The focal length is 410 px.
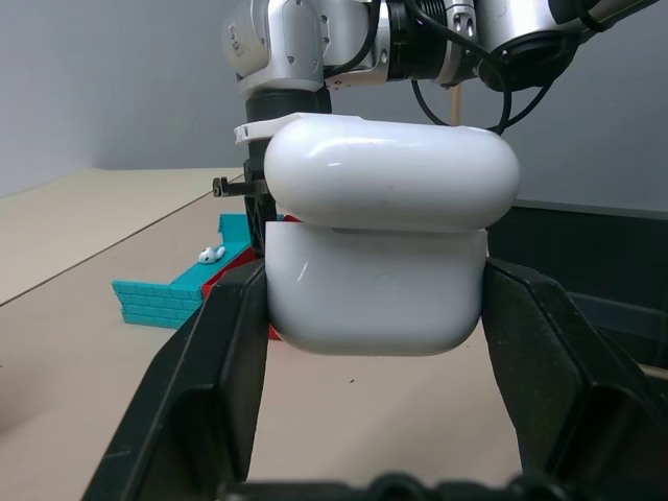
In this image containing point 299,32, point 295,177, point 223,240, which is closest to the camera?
point 295,177

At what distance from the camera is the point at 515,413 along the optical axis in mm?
75

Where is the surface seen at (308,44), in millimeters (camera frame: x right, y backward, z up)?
(-15, -244, 125)

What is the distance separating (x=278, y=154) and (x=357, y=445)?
0.143m

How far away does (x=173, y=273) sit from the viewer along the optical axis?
36.4 centimetres

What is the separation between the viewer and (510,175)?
0.077 m

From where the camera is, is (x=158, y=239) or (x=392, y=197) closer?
(x=392, y=197)

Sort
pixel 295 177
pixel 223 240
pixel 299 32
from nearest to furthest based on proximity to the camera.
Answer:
pixel 295 177 < pixel 299 32 < pixel 223 240

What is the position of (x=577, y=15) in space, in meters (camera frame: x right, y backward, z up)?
(0.156, -0.260, 0.153)

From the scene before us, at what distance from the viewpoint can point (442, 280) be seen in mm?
87

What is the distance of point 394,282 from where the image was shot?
87 millimetres

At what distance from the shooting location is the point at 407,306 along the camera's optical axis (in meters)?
0.087

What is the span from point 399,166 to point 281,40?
199mm

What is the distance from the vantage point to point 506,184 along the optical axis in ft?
0.252

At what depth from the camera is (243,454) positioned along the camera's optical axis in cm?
7.0

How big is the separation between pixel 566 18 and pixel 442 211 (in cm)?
26.7

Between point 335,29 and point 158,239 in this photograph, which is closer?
point 335,29

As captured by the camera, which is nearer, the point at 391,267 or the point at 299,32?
the point at 391,267

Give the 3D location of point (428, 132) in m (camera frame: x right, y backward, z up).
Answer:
(0.018, -0.076, 0.022)

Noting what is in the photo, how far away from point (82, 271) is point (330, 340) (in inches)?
15.10

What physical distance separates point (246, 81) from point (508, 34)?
0.575 ft

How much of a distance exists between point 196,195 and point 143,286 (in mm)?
348

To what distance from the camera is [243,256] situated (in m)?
0.317
